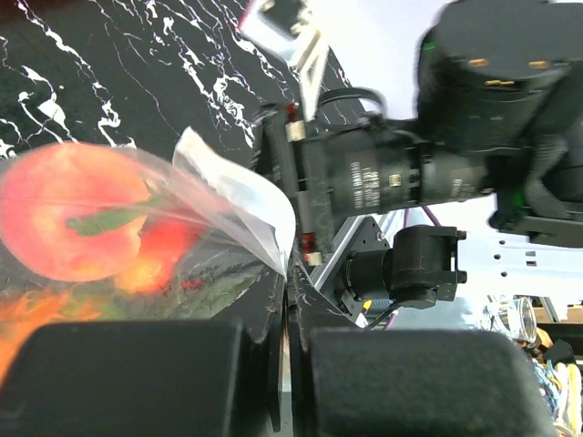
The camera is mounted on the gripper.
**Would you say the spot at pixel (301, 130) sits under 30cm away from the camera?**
Yes.

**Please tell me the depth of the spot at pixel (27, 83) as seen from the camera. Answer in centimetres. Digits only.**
26.6

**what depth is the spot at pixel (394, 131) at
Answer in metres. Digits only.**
0.206

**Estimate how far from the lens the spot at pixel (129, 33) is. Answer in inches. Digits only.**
13.0

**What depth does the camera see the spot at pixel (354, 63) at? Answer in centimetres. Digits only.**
59.8

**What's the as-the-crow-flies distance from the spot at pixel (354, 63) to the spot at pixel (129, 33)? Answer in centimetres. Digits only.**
38.2

